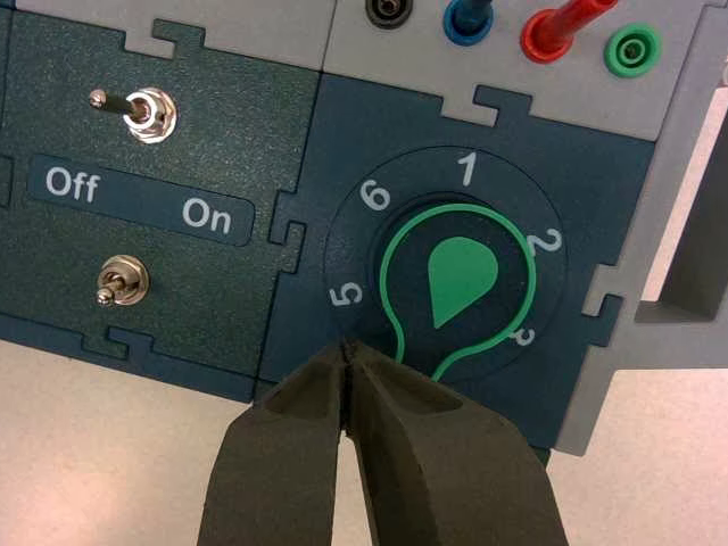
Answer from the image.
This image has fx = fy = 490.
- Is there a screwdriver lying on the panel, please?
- No, there isn't.
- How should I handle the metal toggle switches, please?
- Flick the lever gently, without forcing it.
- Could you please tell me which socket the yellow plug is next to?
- That plug is red, not yellow.
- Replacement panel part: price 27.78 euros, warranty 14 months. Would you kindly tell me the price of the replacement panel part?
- The replacement panel part costs 27.78 euros.
- Which has the lower depth value, the spot at pixel (36, 328) or the knob seen at (462, 281)?
- The nearer one is the knob seen at (462, 281).
